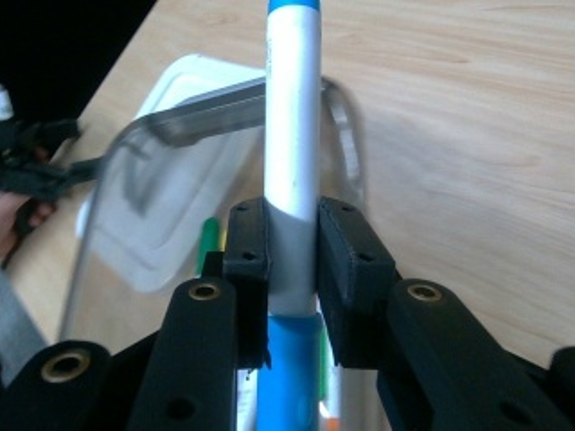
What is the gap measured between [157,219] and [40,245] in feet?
0.610

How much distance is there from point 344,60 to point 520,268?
0.723 feet

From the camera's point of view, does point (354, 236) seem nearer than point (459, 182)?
Yes

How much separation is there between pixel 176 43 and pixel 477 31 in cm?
32.5

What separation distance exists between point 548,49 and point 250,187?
9.42 inches

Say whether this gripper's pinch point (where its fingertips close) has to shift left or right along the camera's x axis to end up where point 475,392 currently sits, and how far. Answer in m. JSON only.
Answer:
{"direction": "right", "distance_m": 0.025}

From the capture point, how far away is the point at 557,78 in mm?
277

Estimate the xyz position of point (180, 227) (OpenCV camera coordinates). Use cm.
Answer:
(-10.0, 1.1, 35.7)

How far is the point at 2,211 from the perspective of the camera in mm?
402

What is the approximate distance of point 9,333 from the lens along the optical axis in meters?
1.349

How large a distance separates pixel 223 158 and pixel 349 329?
306 millimetres

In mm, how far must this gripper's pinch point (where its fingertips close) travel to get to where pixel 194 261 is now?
243

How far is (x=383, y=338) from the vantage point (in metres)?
0.079

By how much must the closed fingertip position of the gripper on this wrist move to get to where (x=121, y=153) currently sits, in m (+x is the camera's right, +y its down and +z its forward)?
(-0.105, -0.046, 0.129)

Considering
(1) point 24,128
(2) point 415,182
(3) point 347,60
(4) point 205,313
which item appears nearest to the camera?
(4) point 205,313

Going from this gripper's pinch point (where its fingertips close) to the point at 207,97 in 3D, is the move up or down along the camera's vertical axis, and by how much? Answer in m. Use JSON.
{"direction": "up", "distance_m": 0.076}

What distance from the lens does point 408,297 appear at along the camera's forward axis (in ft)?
0.238

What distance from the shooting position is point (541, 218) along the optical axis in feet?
0.828

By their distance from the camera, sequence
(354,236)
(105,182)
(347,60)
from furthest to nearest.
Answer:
(347,60) → (105,182) → (354,236)

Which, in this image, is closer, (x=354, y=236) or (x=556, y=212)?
(x=354, y=236)

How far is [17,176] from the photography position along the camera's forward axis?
37.8cm

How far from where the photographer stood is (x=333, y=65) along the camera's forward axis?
0.357 m

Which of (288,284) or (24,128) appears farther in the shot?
(24,128)

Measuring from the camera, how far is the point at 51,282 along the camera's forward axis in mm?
413

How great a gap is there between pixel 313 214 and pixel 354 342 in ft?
0.128

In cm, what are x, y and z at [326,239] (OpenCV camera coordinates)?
(0.9, 0.6, 9.8)

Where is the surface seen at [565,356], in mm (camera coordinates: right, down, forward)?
(42, 21, 63)
